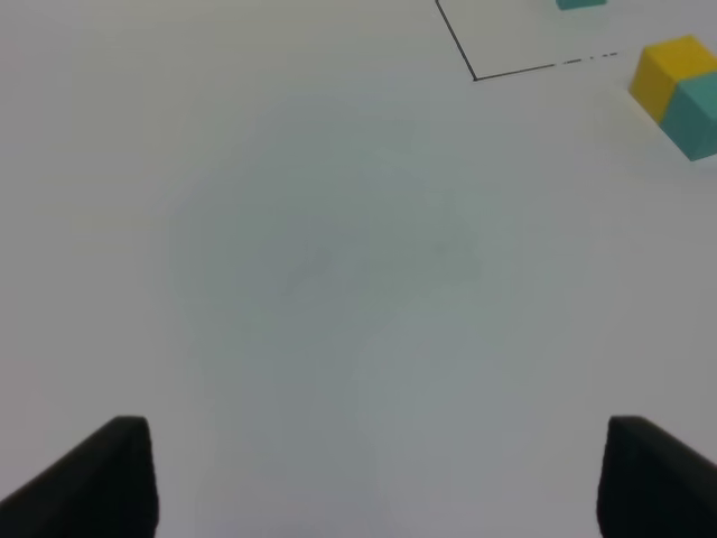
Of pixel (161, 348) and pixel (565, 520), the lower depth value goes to pixel (565, 520).
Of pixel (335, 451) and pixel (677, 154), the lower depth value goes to pixel (335, 451).
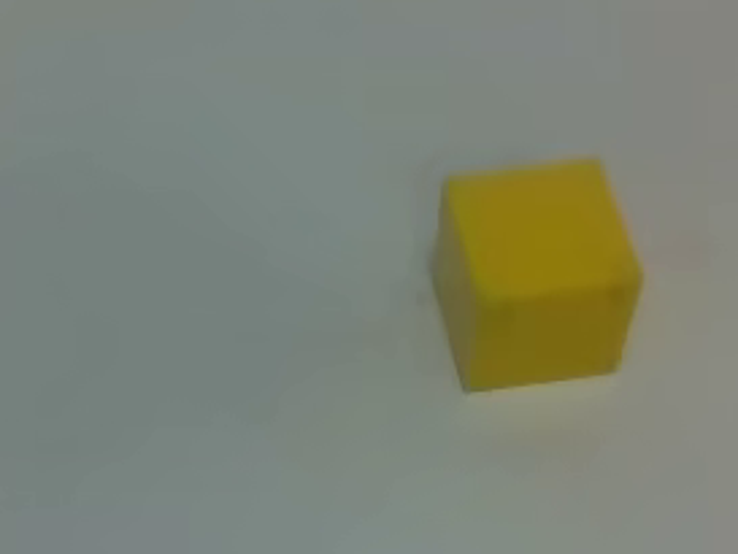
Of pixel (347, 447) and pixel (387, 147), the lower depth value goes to pixel (347, 447).
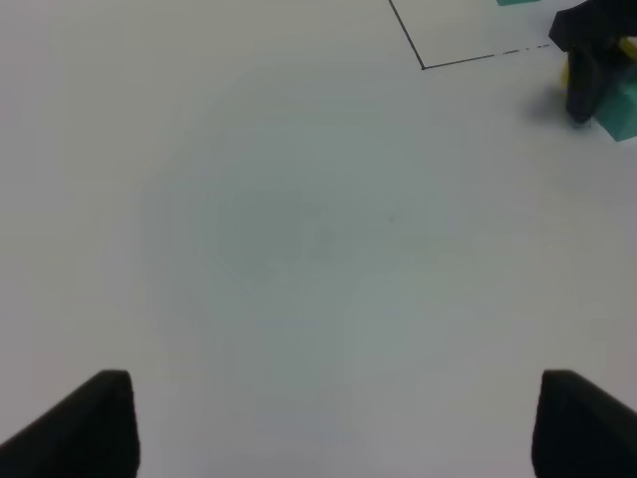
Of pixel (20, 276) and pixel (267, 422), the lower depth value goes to pixel (267, 422).
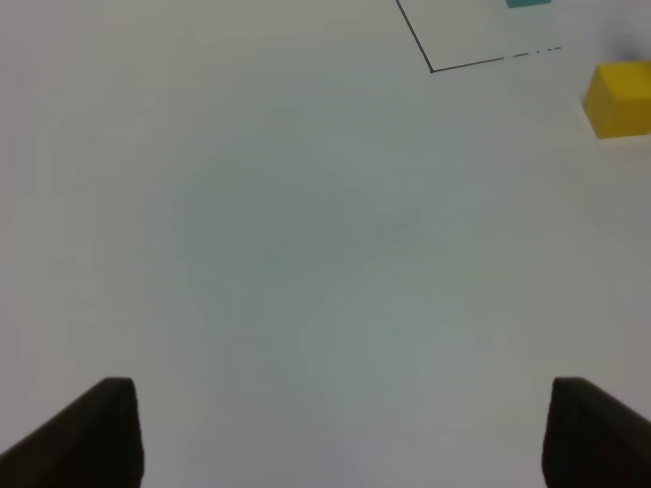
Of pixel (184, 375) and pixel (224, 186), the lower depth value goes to pixel (184, 375).
